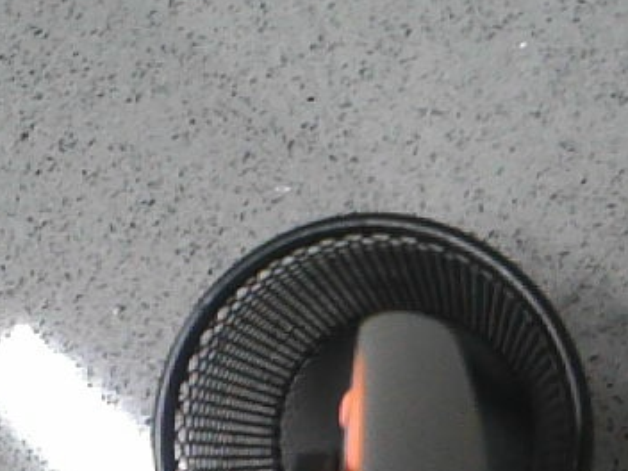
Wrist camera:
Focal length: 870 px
How far back from the lens is the spot at pixel <50, 266>, in cm?
=> 29.5
distance from camera to the spot at pixel <204, 254>, in cm?
=> 28.8
Where along the depth axis is the spot at pixel <398, 123>, counting from the camera, in cm?
=> 28.9
